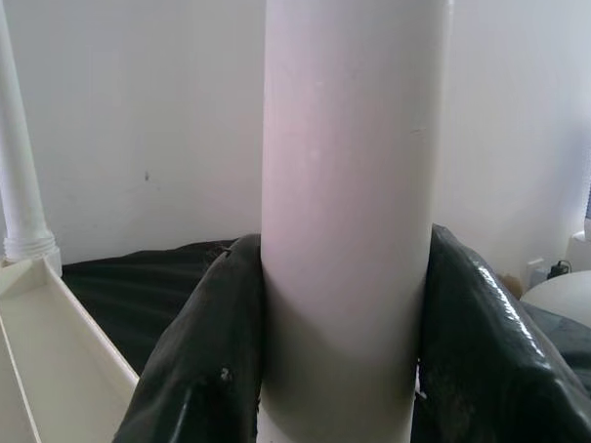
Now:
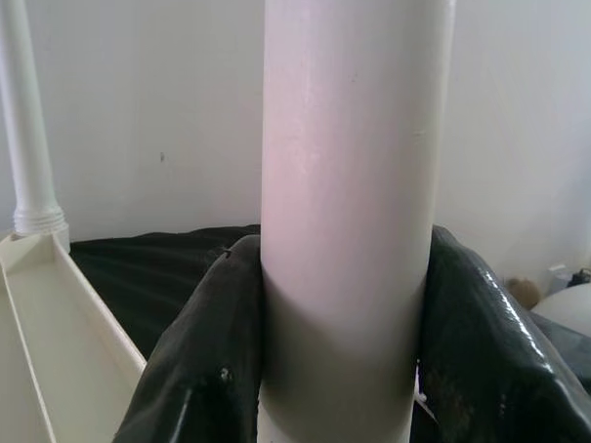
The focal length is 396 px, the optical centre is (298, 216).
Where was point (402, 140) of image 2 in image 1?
moved
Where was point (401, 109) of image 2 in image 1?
moved
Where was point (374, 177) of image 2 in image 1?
moved
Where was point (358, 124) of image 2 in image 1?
moved
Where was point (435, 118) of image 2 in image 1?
on the gripper
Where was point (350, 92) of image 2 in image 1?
moved
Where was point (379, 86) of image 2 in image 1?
moved
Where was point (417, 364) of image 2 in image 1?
on the gripper
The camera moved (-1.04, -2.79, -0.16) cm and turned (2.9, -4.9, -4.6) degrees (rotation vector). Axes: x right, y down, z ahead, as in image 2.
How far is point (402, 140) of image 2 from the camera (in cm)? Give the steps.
Same point in image 1: it moved, so can't triangulate
Depth: about 6.6 cm
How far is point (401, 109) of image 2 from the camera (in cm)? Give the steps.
Same point in image 1: it moved, so can't triangulate
Depth: about 6.5 cm
